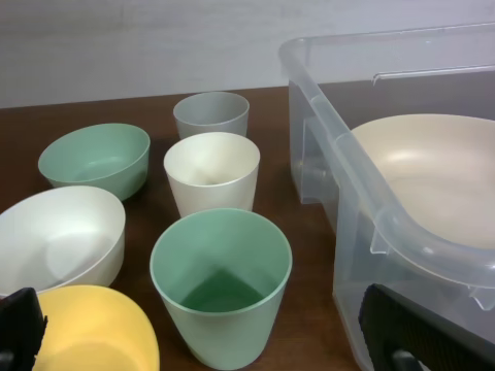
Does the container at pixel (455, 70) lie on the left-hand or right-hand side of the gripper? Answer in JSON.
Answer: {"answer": "right"}
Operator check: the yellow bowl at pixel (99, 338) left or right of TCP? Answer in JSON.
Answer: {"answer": "left"}
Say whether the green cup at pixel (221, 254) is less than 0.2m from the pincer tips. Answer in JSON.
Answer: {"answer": true}
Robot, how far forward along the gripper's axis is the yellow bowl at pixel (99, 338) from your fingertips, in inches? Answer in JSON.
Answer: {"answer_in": 4}
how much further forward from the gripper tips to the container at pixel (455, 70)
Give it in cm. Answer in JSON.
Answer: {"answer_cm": 27}
